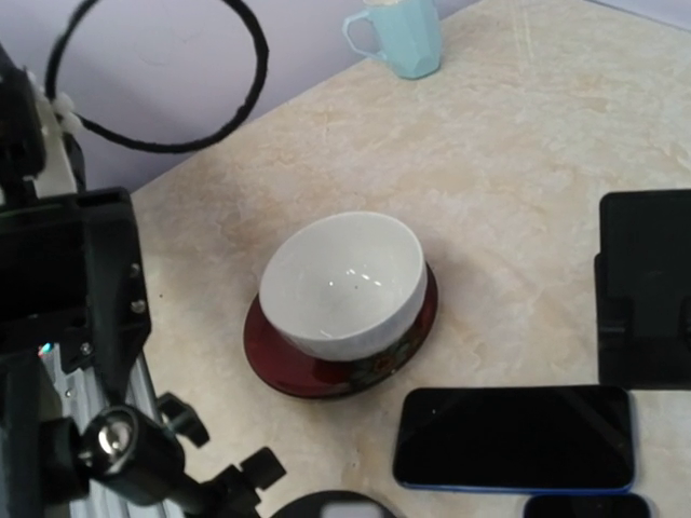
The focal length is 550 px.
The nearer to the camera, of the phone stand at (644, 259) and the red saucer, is the phone stand.
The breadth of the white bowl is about 11 cm.
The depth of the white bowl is 43 cm.
